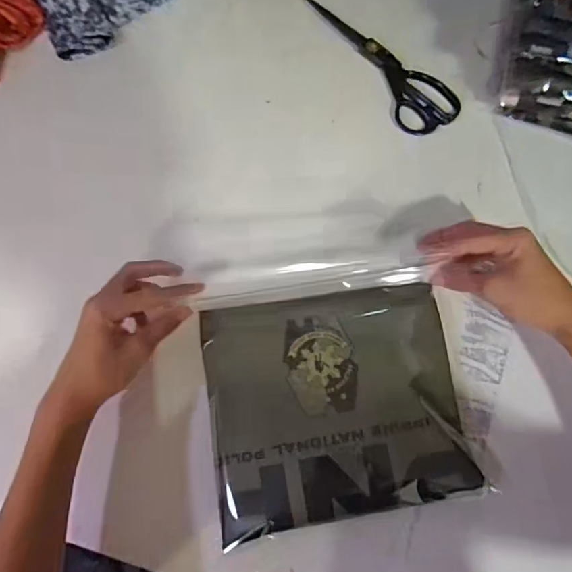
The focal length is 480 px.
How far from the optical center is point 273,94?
579 mm

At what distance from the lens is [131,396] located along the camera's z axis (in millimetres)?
457

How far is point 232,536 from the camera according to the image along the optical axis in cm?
39.7

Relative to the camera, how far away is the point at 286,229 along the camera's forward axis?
21.42 inches

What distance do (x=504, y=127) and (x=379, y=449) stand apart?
1.273 feet

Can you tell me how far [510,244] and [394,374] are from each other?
152 mm

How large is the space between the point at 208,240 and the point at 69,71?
27.6cm

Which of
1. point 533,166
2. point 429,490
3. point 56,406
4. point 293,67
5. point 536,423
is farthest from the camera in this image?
point 293,67

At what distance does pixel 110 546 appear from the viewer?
41.2 centimetres

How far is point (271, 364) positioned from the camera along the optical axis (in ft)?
1.437

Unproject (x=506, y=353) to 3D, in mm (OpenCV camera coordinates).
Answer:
(213, 66, 458)

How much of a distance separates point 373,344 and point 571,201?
11.11 inches

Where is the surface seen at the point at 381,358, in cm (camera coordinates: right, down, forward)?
(8.8, 6.7, 43.4)

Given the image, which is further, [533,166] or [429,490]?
[533,166]

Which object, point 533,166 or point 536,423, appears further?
point 533,166

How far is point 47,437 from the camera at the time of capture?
0.352m

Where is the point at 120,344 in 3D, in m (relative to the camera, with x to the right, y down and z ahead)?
(-0.135, 0.048, 0.390)

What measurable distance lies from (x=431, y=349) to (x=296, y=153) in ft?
0.914

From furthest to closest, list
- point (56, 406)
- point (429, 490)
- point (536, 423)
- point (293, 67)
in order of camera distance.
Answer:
1. point (293, 67)
2. point (536, 423)
3. point (429, 490)
4. point (56, 406)

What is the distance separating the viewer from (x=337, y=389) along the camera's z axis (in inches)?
16.72

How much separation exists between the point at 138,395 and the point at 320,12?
0.507 metres

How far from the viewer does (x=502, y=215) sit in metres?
0.511

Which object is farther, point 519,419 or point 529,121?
point 529,121
